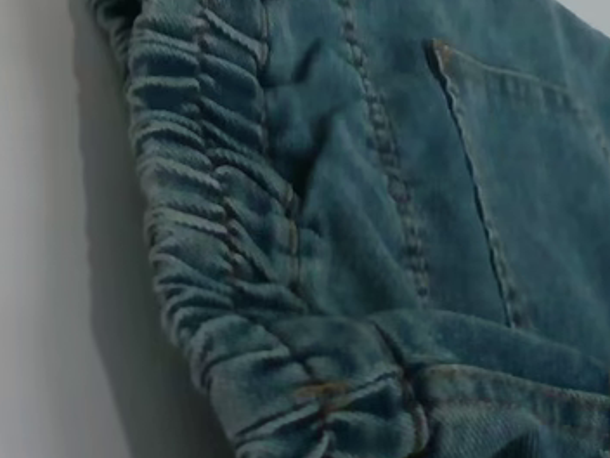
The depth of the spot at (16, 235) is 22.4 cm.
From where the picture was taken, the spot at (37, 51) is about 25.0 cm away.
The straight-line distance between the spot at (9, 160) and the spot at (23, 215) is 1.3 cm.
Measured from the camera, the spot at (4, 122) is 23.4 cm away.
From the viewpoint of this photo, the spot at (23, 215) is 22.8 cm away.
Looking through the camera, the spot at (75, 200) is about 24.1 cm away.
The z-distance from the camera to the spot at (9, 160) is 23.0 cm.
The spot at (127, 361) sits 23.7 cm from the camera.
